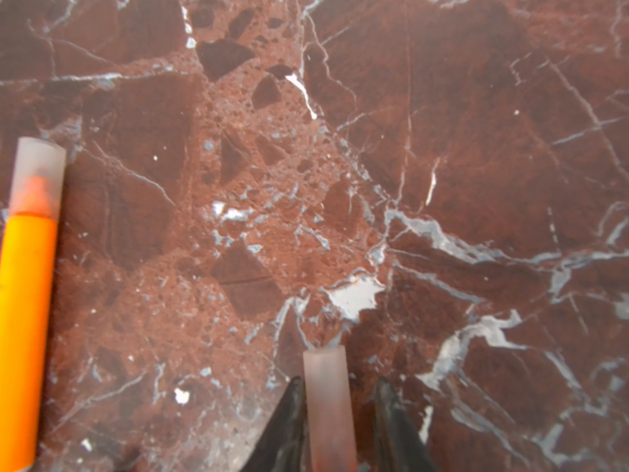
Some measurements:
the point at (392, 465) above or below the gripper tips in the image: Below
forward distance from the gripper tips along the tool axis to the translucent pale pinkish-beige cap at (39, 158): 2.6 inches
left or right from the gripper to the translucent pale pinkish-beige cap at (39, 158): Left
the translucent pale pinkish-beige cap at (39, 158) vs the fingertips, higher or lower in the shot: Higher
